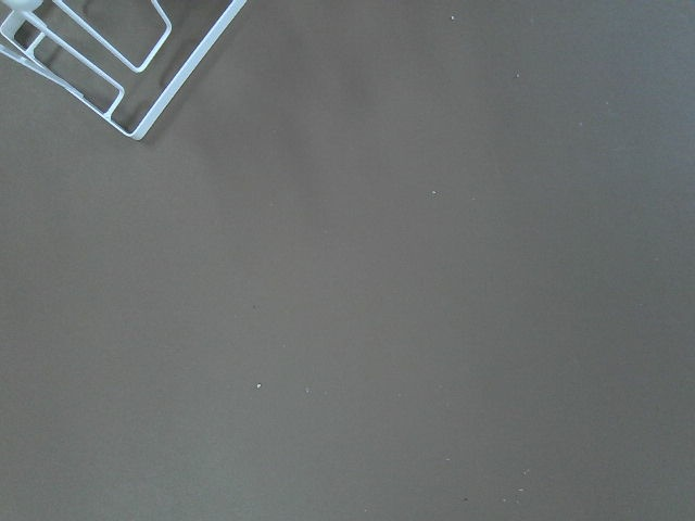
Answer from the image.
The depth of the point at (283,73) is 38.7 cm.
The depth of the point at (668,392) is 38.8 cm.
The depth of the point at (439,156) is 38.6 cm.
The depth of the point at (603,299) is 38.7 cm.
